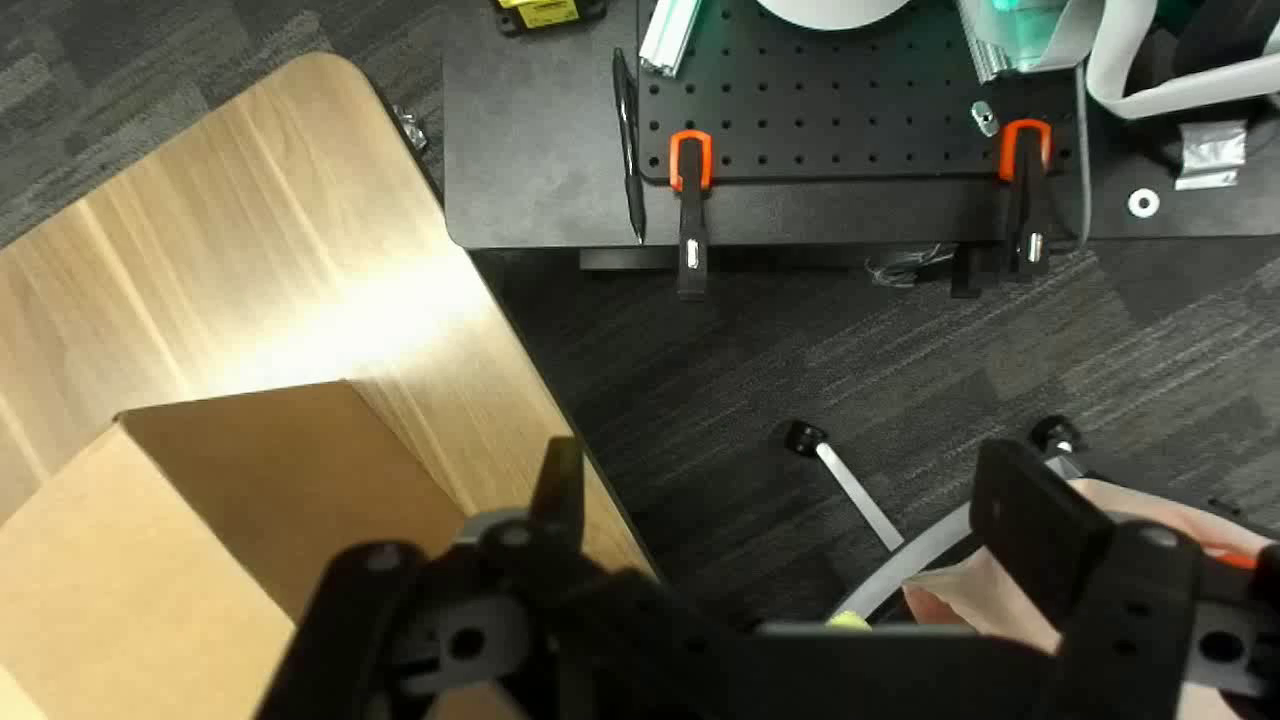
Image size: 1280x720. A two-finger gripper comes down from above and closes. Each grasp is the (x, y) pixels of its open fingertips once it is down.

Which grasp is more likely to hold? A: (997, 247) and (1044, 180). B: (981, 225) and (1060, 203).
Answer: B

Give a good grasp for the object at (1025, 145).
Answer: [[991, 200], [1052, 201]]

